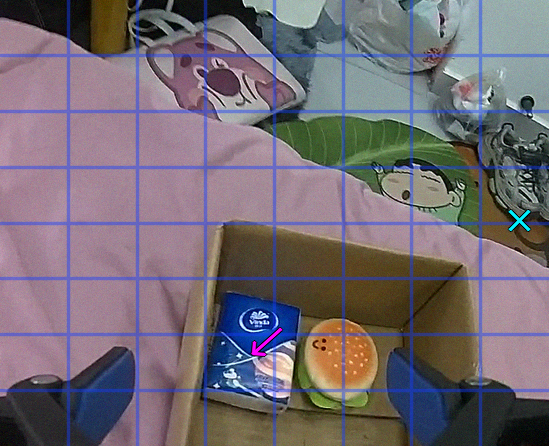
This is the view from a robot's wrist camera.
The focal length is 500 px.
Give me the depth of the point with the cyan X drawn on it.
~106.8 centimeters

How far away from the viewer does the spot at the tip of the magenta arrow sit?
~28.5 centimeters

